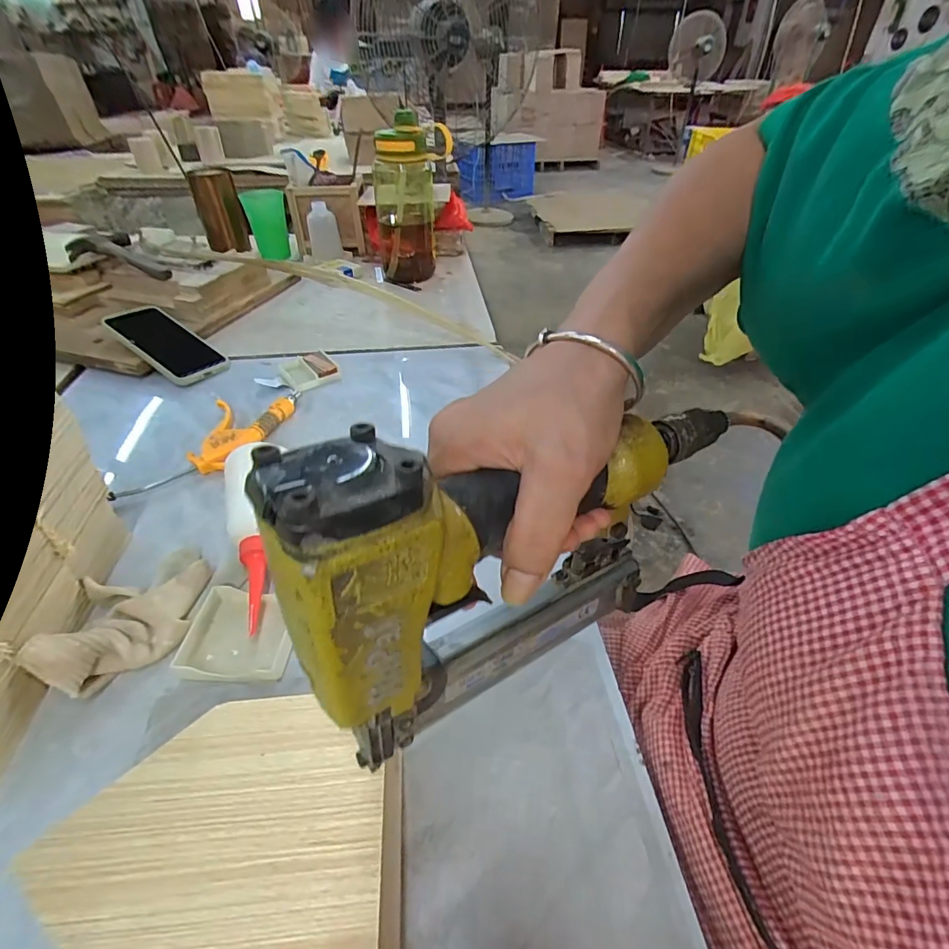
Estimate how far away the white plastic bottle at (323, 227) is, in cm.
97.4
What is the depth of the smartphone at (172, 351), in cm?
69.1
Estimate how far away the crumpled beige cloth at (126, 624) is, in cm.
36.7
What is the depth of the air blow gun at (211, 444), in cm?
55.8
